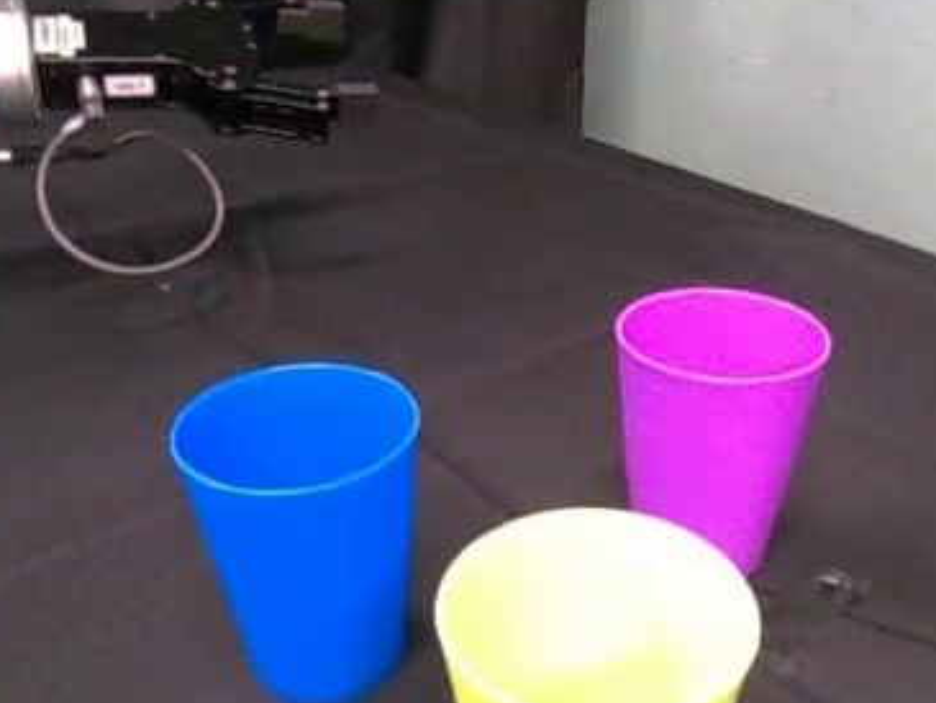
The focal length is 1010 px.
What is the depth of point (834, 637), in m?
0.31
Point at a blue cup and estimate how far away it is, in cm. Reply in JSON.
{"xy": [301, 527], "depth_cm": 24.0}
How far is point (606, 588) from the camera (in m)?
0.23
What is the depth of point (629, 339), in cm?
31.6
